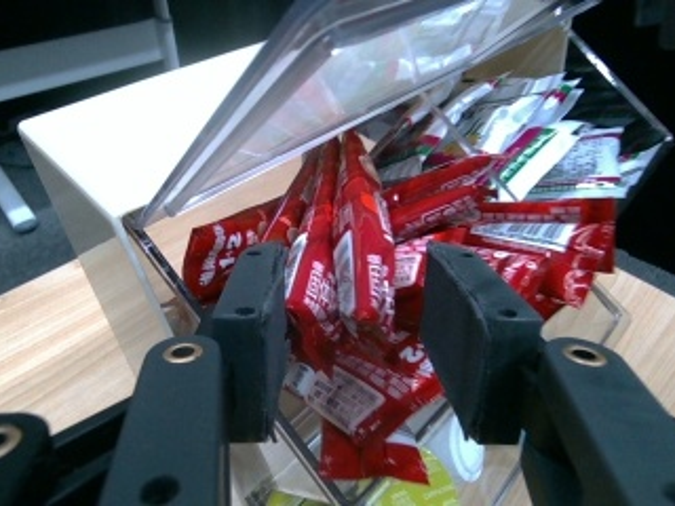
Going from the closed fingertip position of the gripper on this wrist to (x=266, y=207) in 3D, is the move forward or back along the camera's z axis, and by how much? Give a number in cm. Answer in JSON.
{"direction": "forward", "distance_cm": 4.5}

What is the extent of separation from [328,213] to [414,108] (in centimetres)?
11.1

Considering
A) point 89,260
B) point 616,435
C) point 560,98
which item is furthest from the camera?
point 560,98

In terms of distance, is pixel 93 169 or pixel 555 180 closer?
pixel 93 169

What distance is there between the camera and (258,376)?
7.3 centimetres

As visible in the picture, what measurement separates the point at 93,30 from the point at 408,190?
6.078 feet

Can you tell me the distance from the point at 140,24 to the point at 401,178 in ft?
5.980

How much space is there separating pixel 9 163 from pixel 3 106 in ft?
1.152

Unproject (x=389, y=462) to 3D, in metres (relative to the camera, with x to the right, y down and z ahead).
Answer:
(0.012, 0.051, 0.111)

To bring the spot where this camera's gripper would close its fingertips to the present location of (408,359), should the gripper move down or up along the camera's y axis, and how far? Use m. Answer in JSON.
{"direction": "down", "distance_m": 0.021}

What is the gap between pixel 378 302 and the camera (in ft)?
0.311

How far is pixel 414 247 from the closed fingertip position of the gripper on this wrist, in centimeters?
3.4

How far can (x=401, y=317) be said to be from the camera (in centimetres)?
12.6

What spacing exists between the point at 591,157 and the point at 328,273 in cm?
18.7

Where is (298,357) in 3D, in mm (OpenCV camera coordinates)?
(-10, 27, 117)

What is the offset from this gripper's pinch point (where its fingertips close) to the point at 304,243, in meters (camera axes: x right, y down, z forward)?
(-0.011, -0.010, 0.002)

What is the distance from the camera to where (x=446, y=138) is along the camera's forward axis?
22.0 cm

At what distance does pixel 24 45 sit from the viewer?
57.59 inches

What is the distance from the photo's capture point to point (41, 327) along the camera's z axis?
37.2 centimetres

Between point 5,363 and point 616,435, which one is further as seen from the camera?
point 5,363

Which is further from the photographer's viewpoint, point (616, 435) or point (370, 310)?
point (370, 310)

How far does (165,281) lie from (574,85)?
0.787ft

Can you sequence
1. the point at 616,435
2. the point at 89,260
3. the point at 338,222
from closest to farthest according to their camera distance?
the point at 616,435 < the point at 338,222 < the point at 89,260

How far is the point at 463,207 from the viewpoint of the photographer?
161 millimetres

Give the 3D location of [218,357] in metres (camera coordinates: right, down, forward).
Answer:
(-0.017, 0.015, 0.065)

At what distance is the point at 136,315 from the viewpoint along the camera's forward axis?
144 millimetres

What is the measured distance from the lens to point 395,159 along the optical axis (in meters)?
0.222
